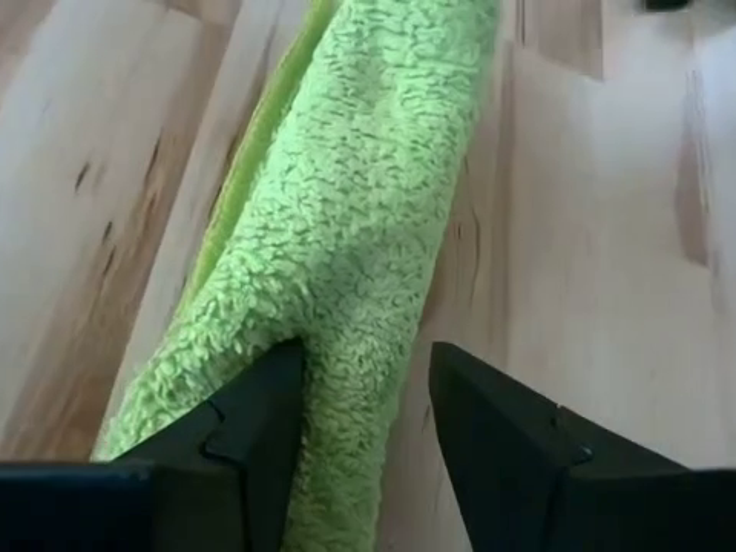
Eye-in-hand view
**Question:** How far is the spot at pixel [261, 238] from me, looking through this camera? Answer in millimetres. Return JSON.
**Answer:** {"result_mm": 96}

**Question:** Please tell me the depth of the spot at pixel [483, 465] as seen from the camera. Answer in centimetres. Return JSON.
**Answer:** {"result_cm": 8.1}

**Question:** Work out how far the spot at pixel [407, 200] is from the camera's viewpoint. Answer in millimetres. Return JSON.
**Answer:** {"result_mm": 108}

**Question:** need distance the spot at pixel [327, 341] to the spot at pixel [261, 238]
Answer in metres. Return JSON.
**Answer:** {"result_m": 0.024}

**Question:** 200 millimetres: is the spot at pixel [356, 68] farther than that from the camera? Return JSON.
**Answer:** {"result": false}

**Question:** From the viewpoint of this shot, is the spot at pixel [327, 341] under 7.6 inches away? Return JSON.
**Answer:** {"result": true}

